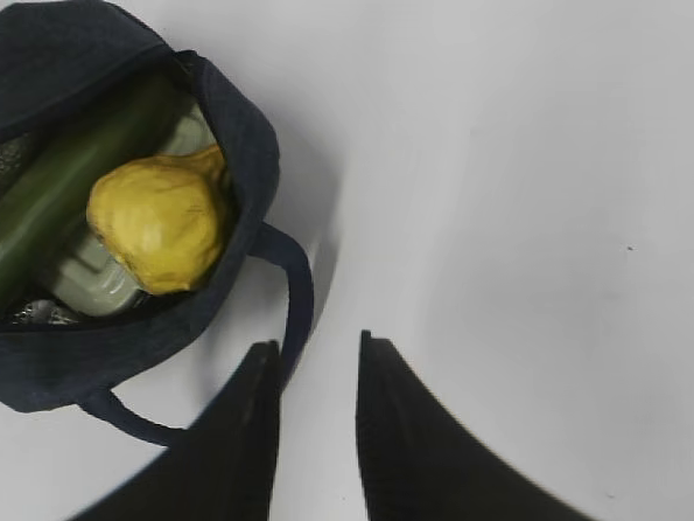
> Which ways, and how much each, should the gripper shift so its fingertips land on the bag seen at (53, 46)?
0.124 meters left, 0.051 meters up, 0.200 meters forward
> What's the remaining forward stroke to the lunch box seen at (92, 282)?
0.188 meters
> How far must I translate sideways so my jaws align with the pear seen at (163, 222)?
0.066 meters left
> Left of the end effector or right of it, where's the lunch box seen at (92, 282)?
left
> Would the gripper have to move left or right to meet the cucumber seen at (53, 198)?
left
> Which side of the fingers is the strap handle seen at (296, 293) on, and how far over?
0.009 meters left
